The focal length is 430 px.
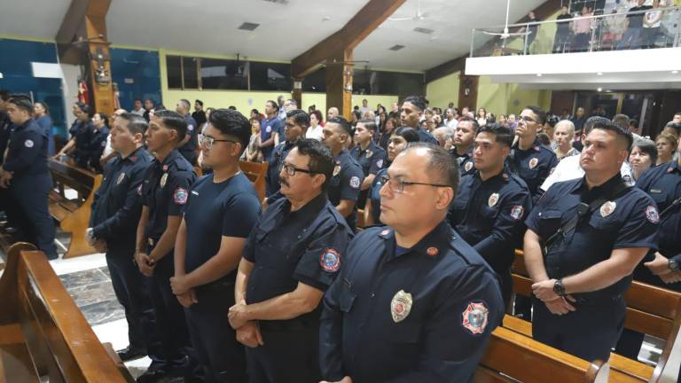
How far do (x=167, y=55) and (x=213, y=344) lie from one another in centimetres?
1093

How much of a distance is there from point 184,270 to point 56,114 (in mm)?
9801

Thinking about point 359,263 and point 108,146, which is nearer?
point 359,263

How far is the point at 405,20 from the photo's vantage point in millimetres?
12406

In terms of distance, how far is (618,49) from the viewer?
8.77 metres

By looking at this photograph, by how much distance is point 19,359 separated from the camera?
6.70 ft

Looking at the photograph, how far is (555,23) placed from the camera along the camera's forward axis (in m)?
9.52

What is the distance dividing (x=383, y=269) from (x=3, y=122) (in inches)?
208

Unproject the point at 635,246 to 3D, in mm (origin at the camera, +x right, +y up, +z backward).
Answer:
(1221, -226, -1779)

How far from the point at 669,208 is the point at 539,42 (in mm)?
8640

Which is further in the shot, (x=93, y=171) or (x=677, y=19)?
(x=677, y=19)

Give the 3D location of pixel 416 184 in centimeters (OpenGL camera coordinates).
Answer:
(22, 2, -126)

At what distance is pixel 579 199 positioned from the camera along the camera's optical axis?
2039 millimetres

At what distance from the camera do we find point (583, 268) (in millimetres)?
1897

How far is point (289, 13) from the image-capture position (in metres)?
10.7

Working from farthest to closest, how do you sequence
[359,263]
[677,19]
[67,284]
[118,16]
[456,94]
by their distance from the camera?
[456,94], [118,16], [677,19], [67,284], [359,263]

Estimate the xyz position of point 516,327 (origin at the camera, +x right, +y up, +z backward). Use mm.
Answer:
(874, -676, -2133)

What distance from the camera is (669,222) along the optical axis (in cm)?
254

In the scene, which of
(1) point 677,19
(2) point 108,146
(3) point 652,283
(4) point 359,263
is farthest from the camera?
(1) point 677,19

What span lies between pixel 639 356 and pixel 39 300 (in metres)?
3.47

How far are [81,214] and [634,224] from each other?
467 centimetres

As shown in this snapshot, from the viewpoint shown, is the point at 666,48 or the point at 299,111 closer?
the point at 299,111

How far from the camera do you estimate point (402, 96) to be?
1691 cm
